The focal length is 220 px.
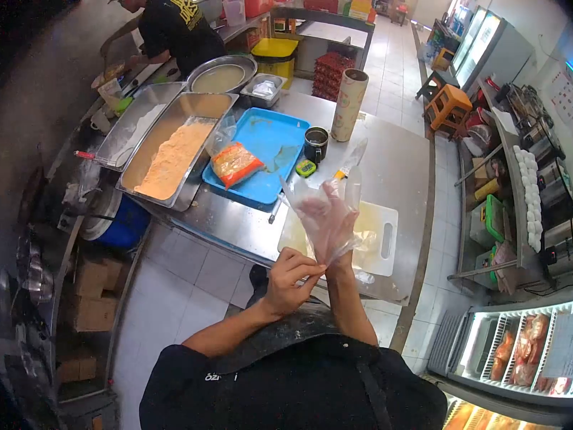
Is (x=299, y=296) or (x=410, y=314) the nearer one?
(x=299, y=296)

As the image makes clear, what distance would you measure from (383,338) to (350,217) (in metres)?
1.471

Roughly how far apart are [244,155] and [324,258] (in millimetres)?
521

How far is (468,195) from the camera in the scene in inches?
55.86

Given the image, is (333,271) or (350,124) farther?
(350,124)

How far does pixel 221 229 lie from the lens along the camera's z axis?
176.1 centimetres

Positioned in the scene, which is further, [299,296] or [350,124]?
[350,124]

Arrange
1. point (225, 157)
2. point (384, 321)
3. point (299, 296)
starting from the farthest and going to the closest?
point (384, 321)
point (225, 157)
point (299, 296)

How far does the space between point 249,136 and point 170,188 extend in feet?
1.295

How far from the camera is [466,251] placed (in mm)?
1284

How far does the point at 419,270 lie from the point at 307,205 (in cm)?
140.6

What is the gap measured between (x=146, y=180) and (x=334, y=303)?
845 millimetres

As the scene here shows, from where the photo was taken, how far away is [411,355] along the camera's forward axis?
3.934 feet

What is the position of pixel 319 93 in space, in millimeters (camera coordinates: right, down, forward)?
(304, -1163, 1857)

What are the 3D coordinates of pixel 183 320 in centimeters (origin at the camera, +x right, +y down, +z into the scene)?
(-78.7, 77.8, 137.9)

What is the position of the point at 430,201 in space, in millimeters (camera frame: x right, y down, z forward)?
(1235, -122, 1604)

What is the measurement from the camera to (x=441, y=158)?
172.6 cm

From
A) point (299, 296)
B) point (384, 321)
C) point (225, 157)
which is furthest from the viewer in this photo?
point (384, 321)

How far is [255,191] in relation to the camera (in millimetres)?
755

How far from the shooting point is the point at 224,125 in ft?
2.439

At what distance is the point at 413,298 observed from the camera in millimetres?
1338

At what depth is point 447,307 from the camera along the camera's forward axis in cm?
123.3

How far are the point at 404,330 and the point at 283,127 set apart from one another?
5.133ft
